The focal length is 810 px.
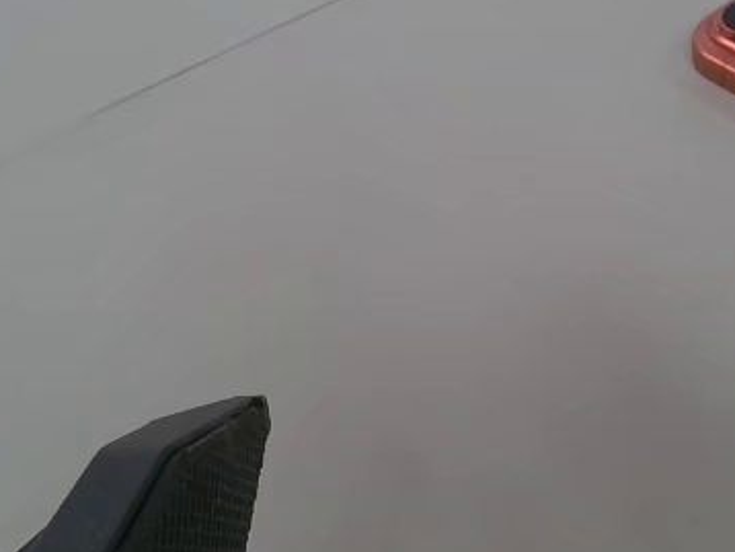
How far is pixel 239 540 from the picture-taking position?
0.09 metres

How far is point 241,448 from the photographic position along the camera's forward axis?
9.5cm

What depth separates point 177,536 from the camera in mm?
73

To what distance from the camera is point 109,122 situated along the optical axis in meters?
0.27
